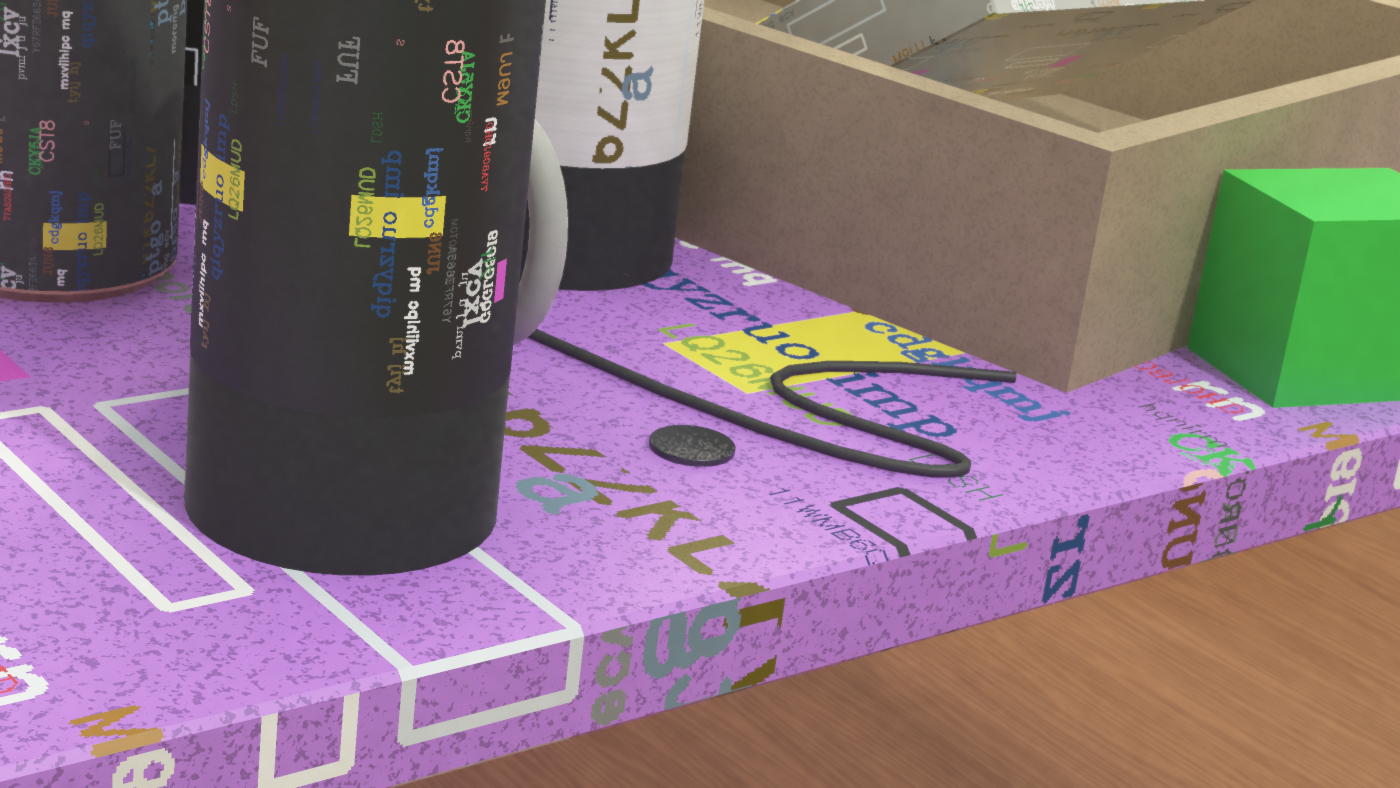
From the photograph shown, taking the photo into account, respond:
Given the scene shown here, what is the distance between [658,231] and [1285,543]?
1.545 metres

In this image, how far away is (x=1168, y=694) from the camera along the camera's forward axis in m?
1.915

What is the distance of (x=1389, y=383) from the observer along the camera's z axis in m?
0.753

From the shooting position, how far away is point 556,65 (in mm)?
735

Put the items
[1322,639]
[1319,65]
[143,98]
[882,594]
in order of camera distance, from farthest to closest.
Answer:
[1322,639], [1319,65], [143,98], [882,594]

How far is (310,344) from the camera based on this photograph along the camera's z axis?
21.53 inches

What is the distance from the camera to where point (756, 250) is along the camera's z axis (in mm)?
799

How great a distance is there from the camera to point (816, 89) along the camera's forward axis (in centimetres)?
76.8

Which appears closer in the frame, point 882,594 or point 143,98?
point 882,594

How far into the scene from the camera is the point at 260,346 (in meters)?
0.551

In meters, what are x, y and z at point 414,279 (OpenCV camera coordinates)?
(-0.063, -0.025, 0.544)

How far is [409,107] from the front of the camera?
52.8cm

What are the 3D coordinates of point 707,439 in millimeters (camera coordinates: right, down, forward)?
(2, 12, 662)

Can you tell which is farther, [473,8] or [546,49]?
[546,49]

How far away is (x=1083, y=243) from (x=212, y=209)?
275 mm

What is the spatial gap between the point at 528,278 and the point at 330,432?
9.7 centimetres

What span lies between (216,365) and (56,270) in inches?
6.08

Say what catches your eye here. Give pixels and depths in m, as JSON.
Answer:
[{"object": "block", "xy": [1304, 285], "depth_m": 0.725}]
